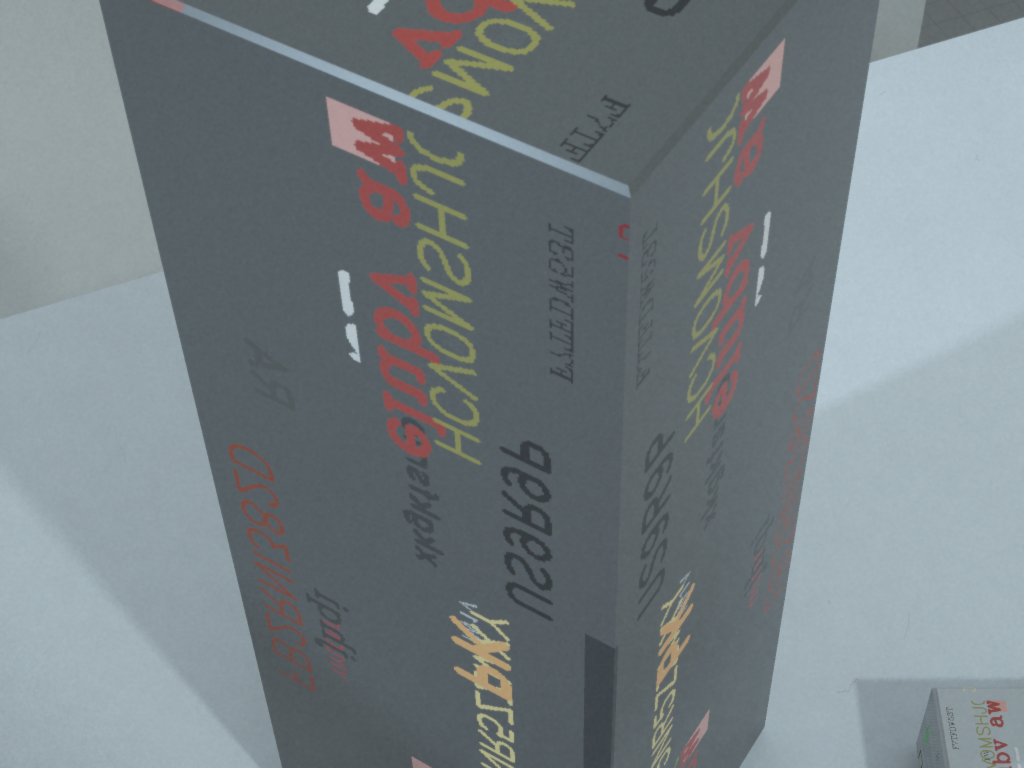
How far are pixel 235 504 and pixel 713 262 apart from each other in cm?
10.6

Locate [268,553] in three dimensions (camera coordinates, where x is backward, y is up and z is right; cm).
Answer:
(-30.9, -2.8, -4.1)

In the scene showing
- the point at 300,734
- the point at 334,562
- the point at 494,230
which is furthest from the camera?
the point at 300,734

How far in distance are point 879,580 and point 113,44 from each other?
245mm

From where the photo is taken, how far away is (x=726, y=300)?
243 mm

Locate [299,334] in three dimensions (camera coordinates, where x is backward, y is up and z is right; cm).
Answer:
(-25.5, 0.7, -2.9)

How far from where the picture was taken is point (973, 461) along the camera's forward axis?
0.44m

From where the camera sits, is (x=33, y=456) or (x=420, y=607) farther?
(x=33, y=456)

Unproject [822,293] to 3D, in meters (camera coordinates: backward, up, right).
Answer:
(-0.286, 0.014, 0.048)

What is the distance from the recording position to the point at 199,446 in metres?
0.45

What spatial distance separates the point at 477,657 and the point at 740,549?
1.93 inches

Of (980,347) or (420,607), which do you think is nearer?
(420,607)

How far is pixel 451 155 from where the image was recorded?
0.21 m

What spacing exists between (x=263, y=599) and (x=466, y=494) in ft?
0.25

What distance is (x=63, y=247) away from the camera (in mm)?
867

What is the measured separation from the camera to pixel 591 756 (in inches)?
11.51

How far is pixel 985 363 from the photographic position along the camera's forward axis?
0.46 metres

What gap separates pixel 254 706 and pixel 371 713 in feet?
0.26

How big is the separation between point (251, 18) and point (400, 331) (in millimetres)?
46

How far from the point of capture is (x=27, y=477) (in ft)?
1.46

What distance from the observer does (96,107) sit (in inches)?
32.15

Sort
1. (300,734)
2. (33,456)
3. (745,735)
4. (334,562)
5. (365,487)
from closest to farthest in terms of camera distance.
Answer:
(365,487)
(334,562)
(300,734)
(745,735)
(33,456)
